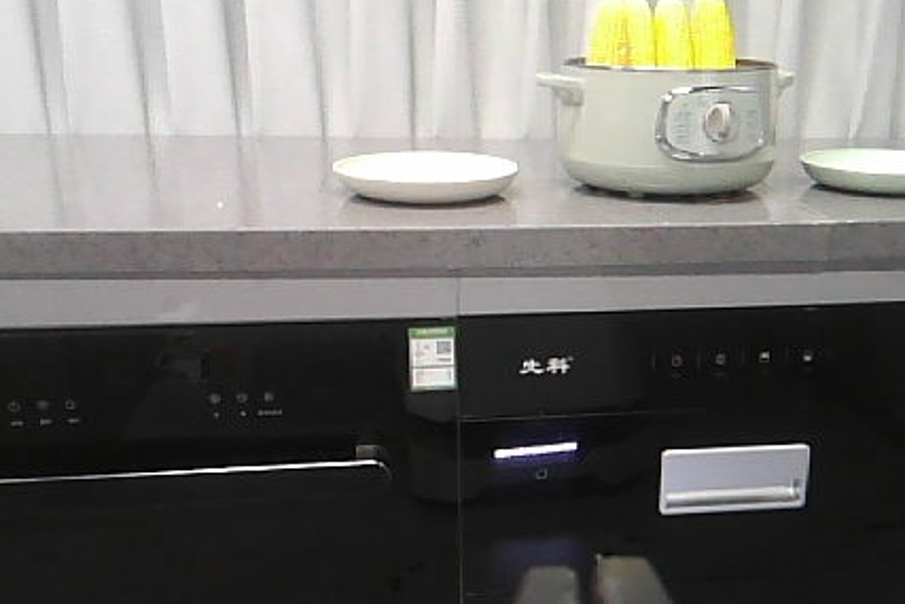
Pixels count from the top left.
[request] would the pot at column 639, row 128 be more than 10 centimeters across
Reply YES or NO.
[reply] YES
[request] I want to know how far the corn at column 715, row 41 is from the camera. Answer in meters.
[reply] 1.199 meters
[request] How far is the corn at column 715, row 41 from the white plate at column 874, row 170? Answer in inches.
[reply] 9.8 inches
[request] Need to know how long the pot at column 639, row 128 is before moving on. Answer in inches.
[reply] 9.1 inches
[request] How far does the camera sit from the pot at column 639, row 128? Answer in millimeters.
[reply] 1085 millimeters
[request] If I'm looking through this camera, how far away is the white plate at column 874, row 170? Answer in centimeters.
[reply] 126.3 centimeters
